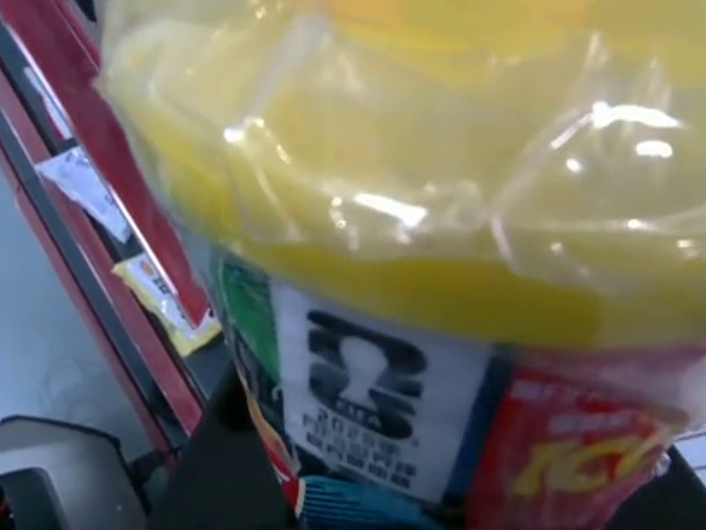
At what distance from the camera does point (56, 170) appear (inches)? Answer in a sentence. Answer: Point (56, 170) is at a depth of 24 in.
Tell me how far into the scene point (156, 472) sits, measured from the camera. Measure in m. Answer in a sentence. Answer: The camera is separated from point (156, 472) by 0.83 m.
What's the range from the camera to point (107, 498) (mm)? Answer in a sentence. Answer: The range from the camera to point (107, 498) is 762 mm.
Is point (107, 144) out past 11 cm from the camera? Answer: Yes.
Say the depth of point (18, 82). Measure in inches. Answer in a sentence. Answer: The z-distance from the camera to point (18, 82) is 28 in.
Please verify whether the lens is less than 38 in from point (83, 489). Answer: Yes.
